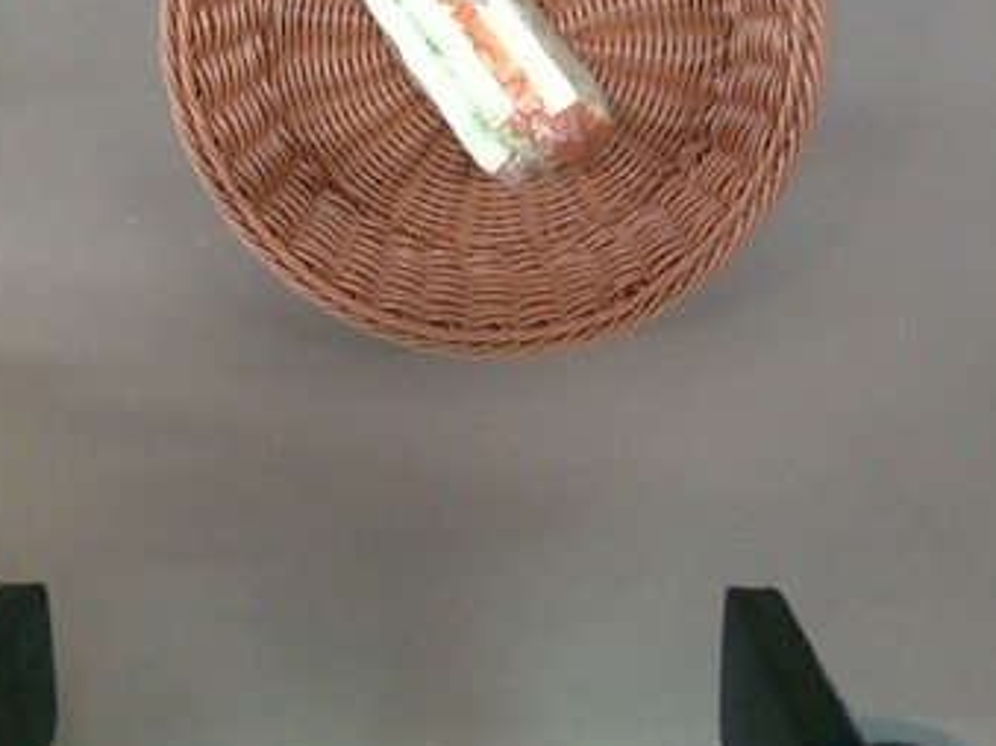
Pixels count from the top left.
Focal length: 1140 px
Question: How far is the sandwich beyond where the jaws currently end, along the gripper axis, in millimetres? Just the number.
Answer: 309

